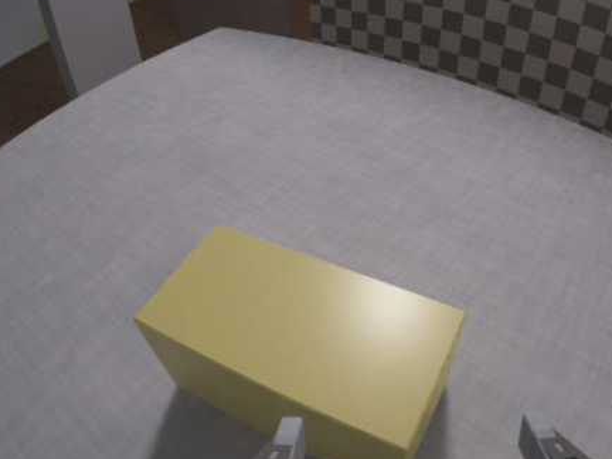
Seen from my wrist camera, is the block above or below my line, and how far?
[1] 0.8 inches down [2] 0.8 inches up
2
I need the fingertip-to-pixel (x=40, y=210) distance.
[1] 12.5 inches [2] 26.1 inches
1
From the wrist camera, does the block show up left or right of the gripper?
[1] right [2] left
2
